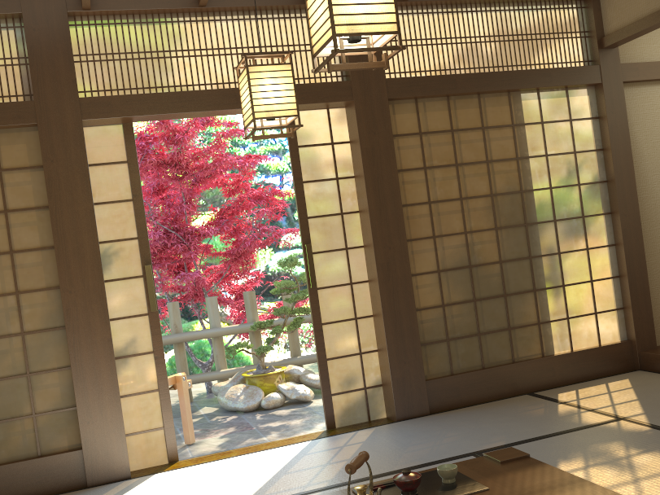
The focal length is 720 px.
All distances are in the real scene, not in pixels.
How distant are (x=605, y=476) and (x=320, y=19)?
8.22 ft

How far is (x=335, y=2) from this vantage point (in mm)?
2163

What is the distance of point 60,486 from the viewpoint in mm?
4325

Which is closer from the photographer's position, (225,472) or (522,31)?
(225,472)

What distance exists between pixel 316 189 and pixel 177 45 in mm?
1325

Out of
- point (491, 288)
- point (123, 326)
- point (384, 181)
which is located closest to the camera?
point (123, 326)

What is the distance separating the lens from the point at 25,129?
14.4 ft

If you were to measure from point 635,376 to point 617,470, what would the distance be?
6.86ft

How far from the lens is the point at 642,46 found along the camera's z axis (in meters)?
5.81

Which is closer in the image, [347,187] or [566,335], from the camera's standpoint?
[347,187]

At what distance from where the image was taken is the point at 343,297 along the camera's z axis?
16.7ft

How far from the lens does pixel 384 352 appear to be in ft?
16.5

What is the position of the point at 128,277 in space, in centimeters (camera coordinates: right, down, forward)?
(-131, 19, 464)

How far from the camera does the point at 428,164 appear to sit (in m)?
5.22

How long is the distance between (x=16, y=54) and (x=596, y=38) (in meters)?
4.16

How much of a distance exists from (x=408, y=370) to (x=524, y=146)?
1914mm

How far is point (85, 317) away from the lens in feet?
14.3

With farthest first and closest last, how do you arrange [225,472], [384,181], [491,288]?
1. [491,288]
2. [384,181]
3. [225,472]

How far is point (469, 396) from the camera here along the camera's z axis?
17.0 ft

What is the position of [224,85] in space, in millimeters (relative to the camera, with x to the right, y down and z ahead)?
(-701, -1069, 4785)

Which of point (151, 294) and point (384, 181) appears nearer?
point (151, 294)

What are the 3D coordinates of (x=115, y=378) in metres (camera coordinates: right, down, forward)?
(-1.32, 0.81, 4.41)

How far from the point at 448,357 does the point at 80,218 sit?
2.69 metres
